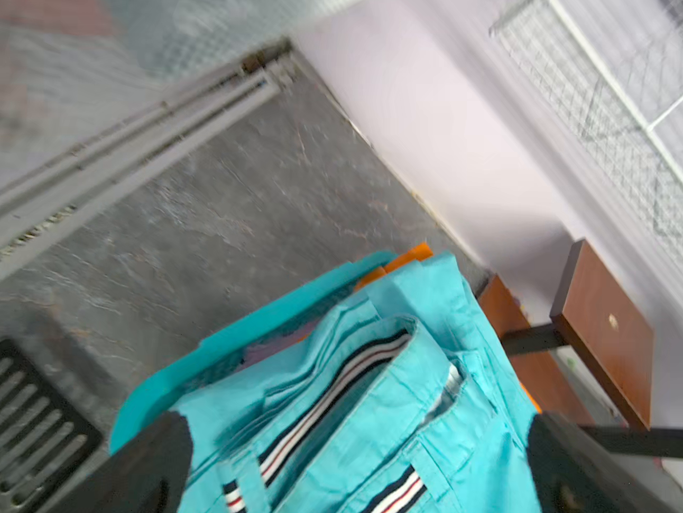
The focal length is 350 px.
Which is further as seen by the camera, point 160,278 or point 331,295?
point 160,278

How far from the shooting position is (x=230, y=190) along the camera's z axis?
405 mm

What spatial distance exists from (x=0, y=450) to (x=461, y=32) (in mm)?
552

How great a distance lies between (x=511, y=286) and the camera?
60.9 cm

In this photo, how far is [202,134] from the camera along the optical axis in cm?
41.8

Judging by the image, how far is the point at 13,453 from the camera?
0.256 metres

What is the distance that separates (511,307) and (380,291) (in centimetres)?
38.3

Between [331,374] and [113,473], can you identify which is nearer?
[113,473]

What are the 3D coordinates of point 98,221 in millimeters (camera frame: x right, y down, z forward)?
(-222, -31, 328)

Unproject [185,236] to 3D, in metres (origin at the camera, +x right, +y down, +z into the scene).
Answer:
(-0.158, -0.020, 0.363)

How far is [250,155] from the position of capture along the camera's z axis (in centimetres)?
43.3

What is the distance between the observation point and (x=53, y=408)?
0.254 metres

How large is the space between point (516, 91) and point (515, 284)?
12.03 inches

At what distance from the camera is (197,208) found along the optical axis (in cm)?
37.9

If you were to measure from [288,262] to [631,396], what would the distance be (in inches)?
15.67

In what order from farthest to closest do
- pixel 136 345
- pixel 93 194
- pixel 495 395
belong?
pixel 93 194, pixel 136 345, pixel 495 395

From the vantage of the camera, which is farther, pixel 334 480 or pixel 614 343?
pixel 614 343

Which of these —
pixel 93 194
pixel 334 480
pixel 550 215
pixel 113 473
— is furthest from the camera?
pixel 550 215

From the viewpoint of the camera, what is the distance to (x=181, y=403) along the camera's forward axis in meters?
0.209

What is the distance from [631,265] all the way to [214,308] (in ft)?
1.837

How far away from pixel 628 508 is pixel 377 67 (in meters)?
0.507

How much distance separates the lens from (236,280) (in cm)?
37.6

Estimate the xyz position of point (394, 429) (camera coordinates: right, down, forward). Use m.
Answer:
(0.034, 0.101, 0.232)
